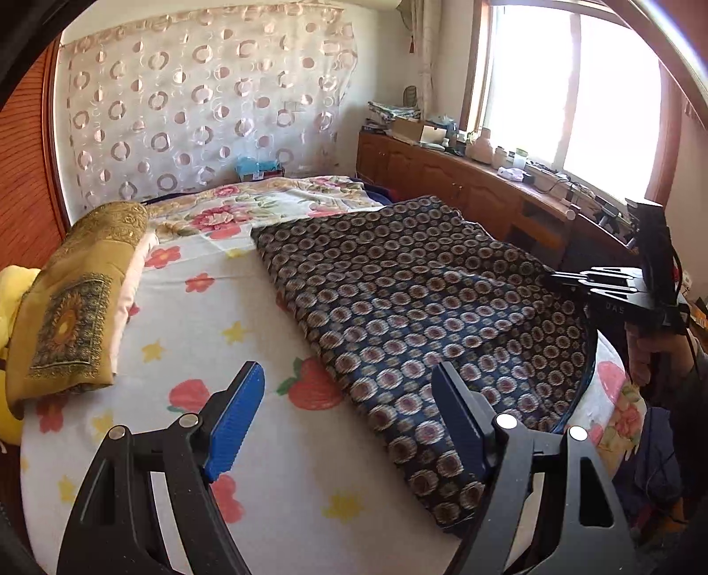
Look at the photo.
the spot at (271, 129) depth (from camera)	1.63 meters
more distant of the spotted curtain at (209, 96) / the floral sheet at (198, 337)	The spotted curtain
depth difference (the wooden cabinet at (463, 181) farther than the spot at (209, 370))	1.14 meters
